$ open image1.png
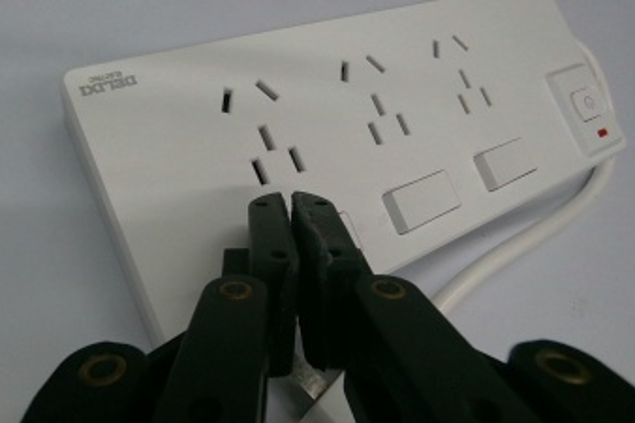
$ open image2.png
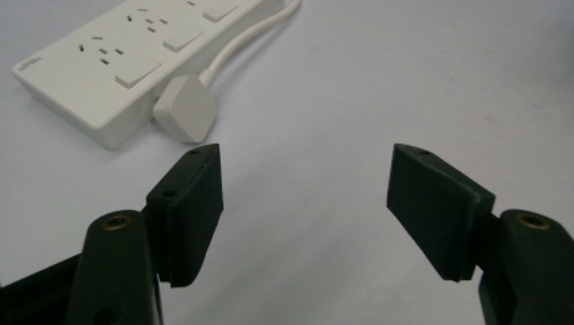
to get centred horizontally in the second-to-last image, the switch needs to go left.
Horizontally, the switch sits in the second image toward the left.
